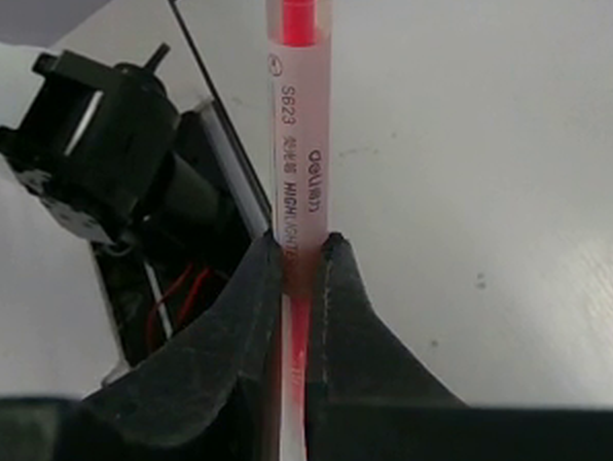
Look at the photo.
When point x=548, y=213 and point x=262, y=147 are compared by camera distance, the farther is point x=262, y=147.
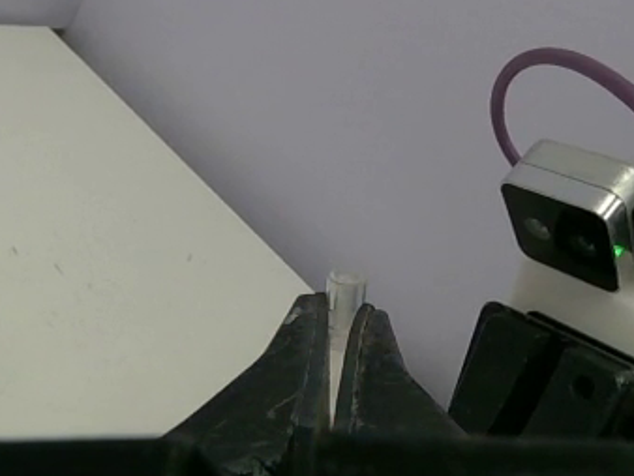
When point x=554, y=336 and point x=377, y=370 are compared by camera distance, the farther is point x=554, y=336.
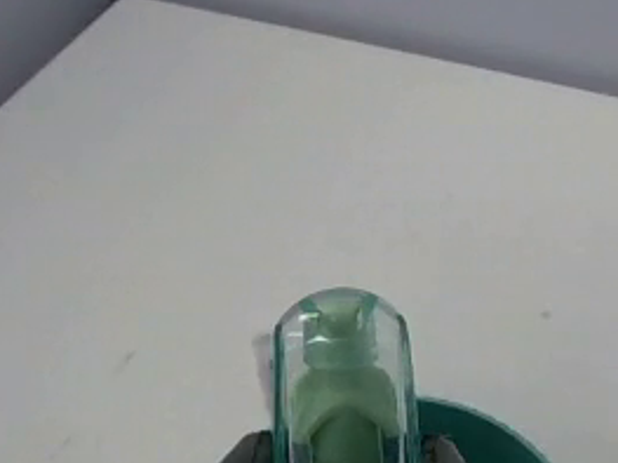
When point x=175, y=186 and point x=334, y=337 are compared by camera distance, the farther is point x=175, y=186.
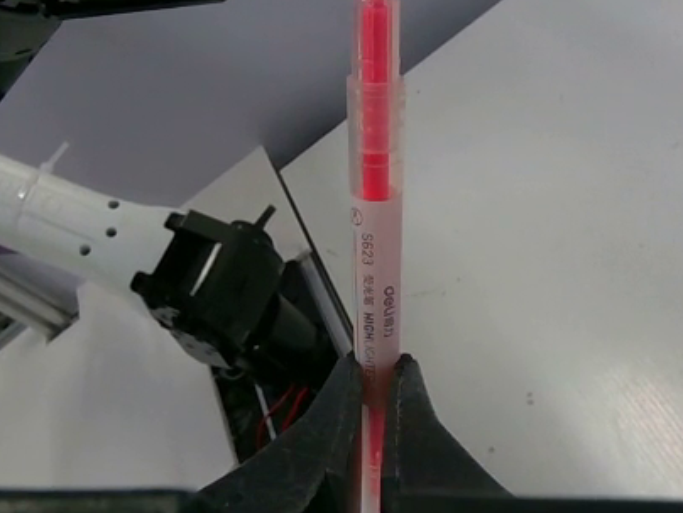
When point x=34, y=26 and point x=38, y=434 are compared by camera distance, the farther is point x=38, y=434.
